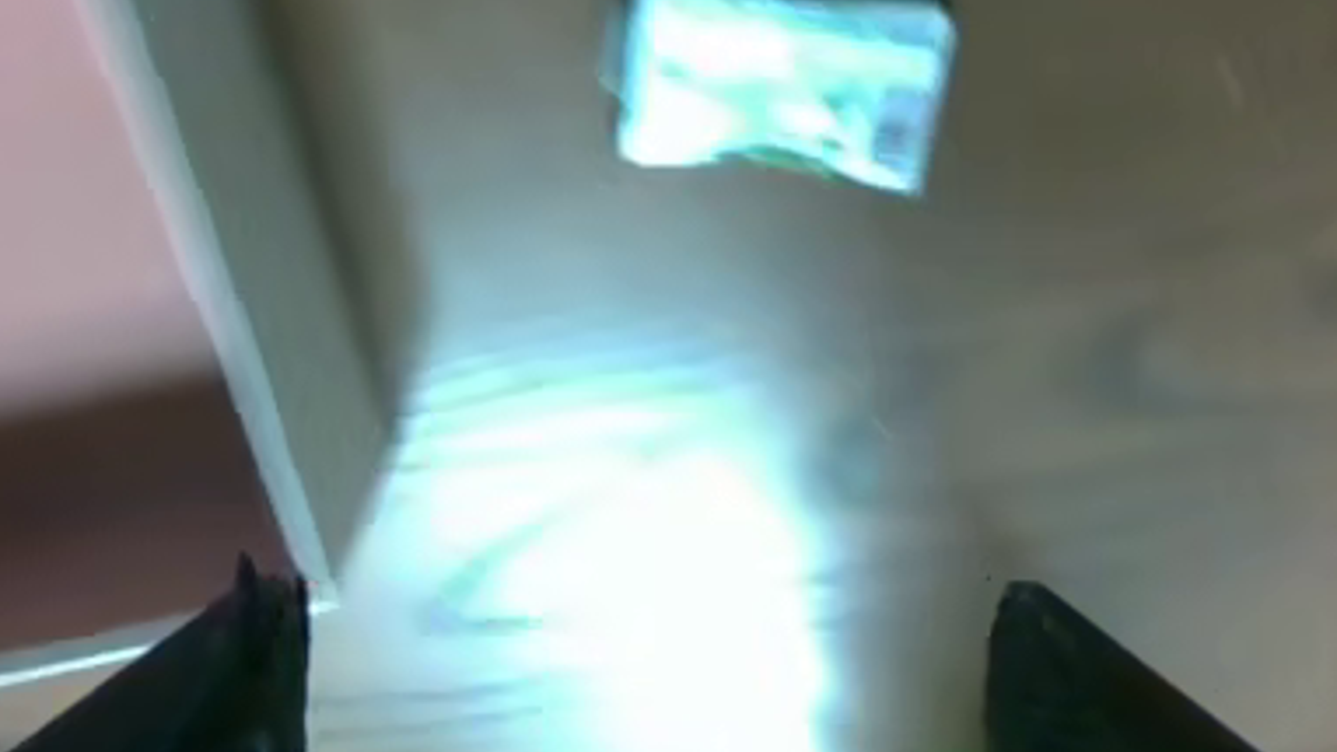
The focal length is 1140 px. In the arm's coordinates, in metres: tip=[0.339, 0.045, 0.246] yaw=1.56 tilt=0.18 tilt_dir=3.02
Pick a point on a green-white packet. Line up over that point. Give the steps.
Green-white packet: at (785, 75)
Going straight down, the gripper lands at: (632, 156)
Offset right in the picture ≈ 0.041 m
Offset up in the picture ≈ 0.028 m
Picture right, in the arm's axes = (cos(yaw), sin(yaw)) = (cos(1.56), sin(1.56)) = (0.011, 1.000)
Picture up, in the arm's axes = (-sin(yaw), cos(yaw)) = (-1.000, 0.011)
Move = offset right × picture right + offset up × picture up = 0.041 × (0.011, 1.000) + 0.028 × (-1.000, 0.011) = (-0.028, 0.041) m
Goal = tip + move = (0.339, 0.045) + (-0.028, 0.041) = (0.311, 0.086) m
Distance to move = √((-0.028)² + 0.041²) = 0.050 m
Lined up before moving (within 0.02 m)? 0.050 ≥ 0.02, so no
